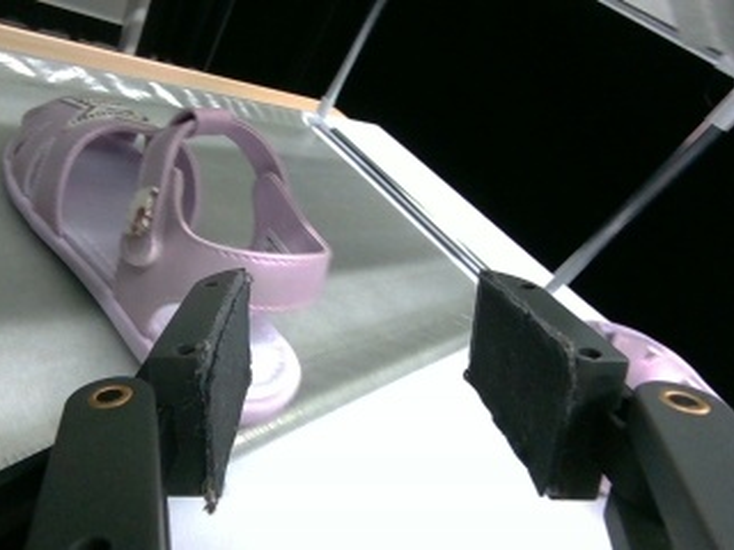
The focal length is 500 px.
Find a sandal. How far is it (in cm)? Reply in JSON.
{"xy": [95, 166], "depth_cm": 21.5}
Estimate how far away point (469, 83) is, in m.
1.224
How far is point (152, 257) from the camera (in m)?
0.146
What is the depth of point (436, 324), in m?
0.290
